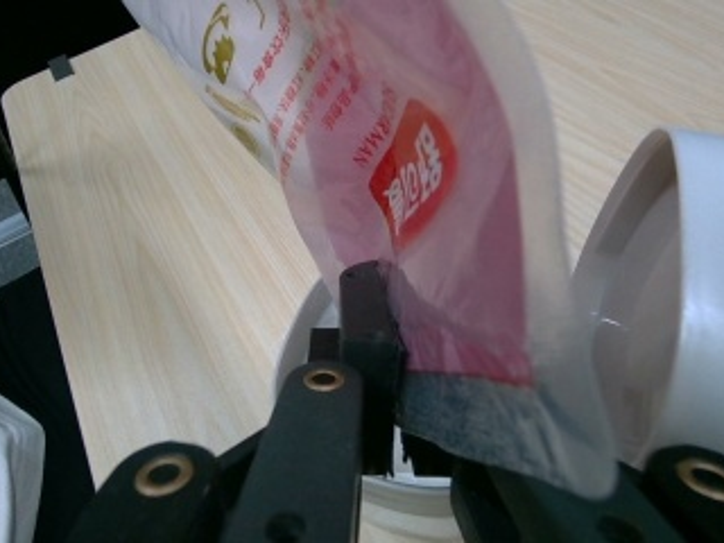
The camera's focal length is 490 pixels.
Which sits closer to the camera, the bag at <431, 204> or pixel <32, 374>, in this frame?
bag at <431, 204>
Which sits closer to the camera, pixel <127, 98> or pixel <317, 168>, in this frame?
pixel <317, 168>
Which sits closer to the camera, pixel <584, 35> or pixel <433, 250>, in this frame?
pixel <433, 250>
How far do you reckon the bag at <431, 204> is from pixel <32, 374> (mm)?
403
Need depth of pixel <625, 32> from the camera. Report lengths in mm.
396
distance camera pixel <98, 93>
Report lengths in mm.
453
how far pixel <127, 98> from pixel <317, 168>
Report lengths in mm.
405
